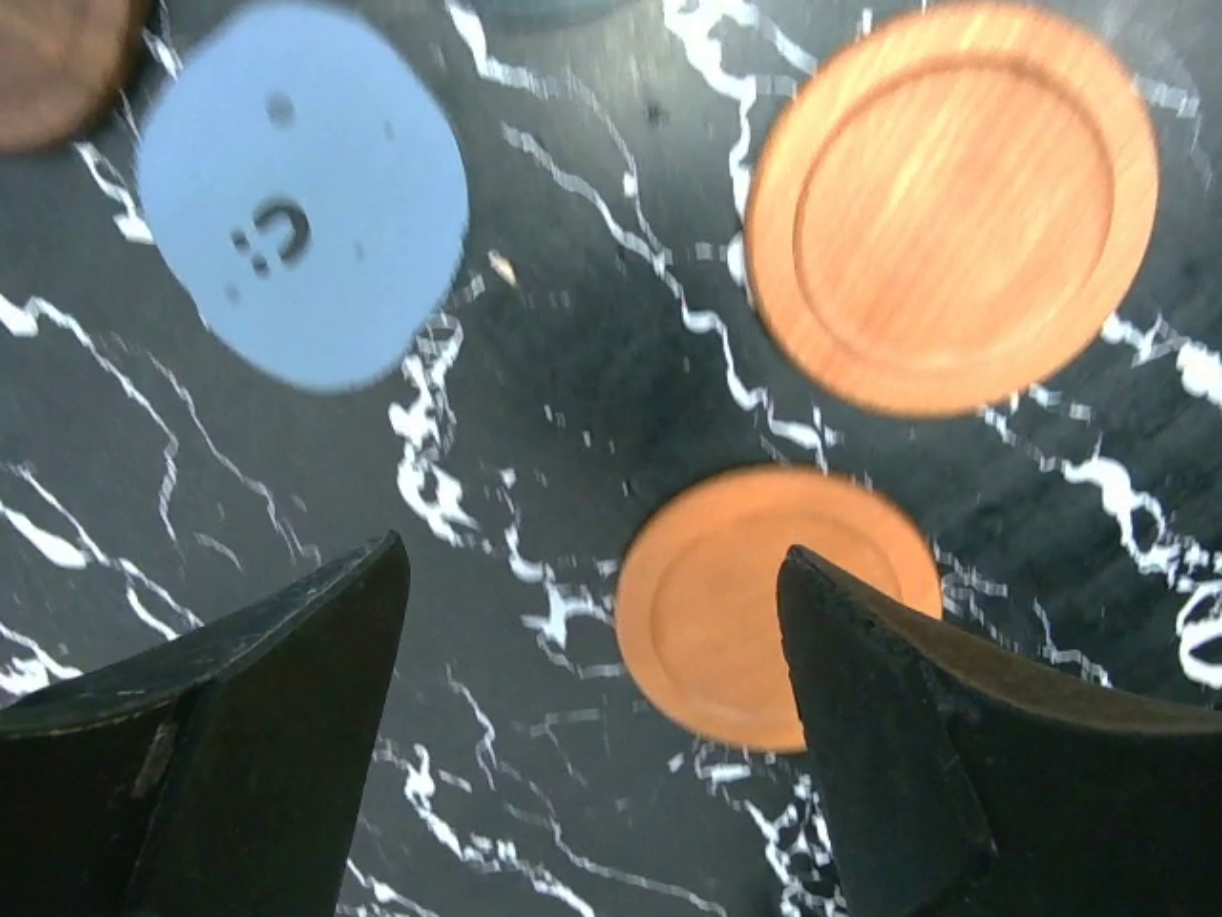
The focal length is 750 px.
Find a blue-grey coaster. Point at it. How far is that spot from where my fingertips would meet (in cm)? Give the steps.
Where the fingertips would meet: pixel (587, 559), depth ~ 14.9 cm
Blue-grey coaster: pixel (302, 182), depth ~ 18.2 cm
Forward = object depth - fingertip depth = 18.2 - 14.9 = 3.3 cm
Right of the fingertips ~ -7.0 cm
Down from the fingertips ~ -8.7 cm
Total distance = sqrt(forward**2 + right**2 + down**2) = sqrt(3.3**2 + (-7.0)**2 + (-8.7)**2) = 11.6 cm
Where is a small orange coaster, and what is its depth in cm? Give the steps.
Location: (697, 631)
Edge pixels: (655, 701), (873, 492)
Size in pixels = sqrt((873 - 655)**2 + (701 - 492)**2) = 302 px
True size ~ 8.8 cm
Distance = focal length * true size / size in pixels = 750 * 8.8 / 302 = 21.9 cm
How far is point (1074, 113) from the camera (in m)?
0.158
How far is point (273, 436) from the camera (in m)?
0.209
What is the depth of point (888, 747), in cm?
9.1
